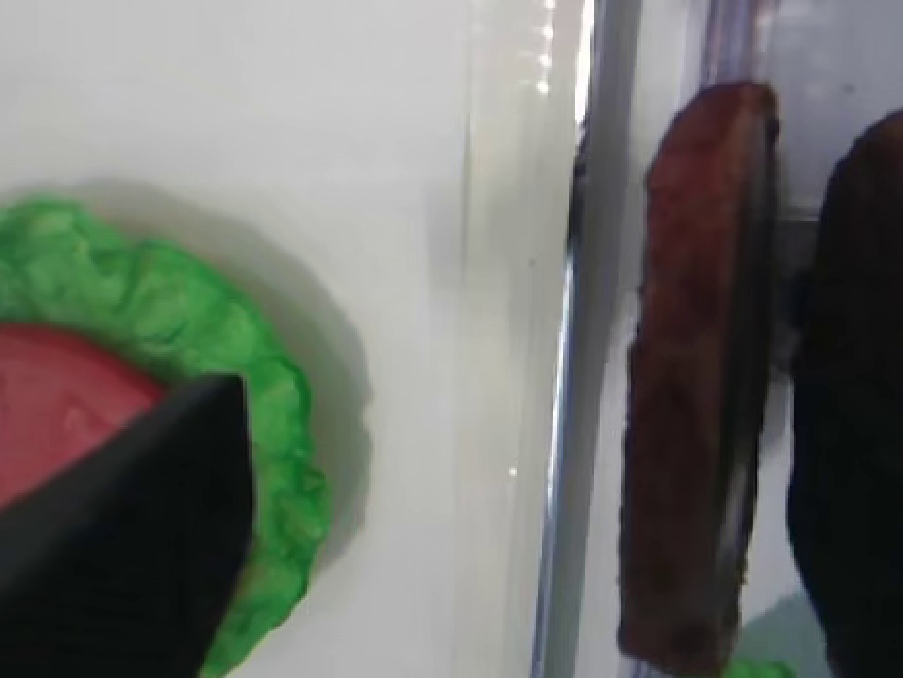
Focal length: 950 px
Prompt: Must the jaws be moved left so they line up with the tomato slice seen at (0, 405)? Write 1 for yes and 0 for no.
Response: 1

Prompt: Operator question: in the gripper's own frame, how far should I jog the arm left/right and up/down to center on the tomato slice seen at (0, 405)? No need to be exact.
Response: Move the gripper 10 cm left and 3 cm down.

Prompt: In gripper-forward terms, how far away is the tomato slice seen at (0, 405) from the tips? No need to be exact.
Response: About 6 cm along the axis.

